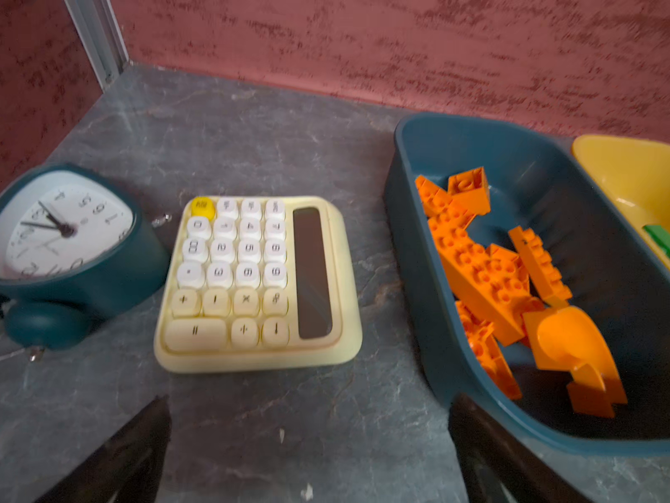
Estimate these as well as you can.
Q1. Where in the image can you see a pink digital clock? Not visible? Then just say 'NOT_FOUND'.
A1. NOT_FOUND

Q2. Distance of the teal clock at (x=59, y=245) relative to the point at (x=262, y=180)? No need to be exact. Not visible? Then just say 'NOT_FOUND'.
A2. About 162mm.

Q3. Any cream calculator in view?
A3. yes

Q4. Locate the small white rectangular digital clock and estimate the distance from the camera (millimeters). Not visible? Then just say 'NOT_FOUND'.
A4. NOT_FOUND

Q5. i need the depth for the point at (x=550, y=24)
No need to be exact.
A5. Somewhere near 360mm.

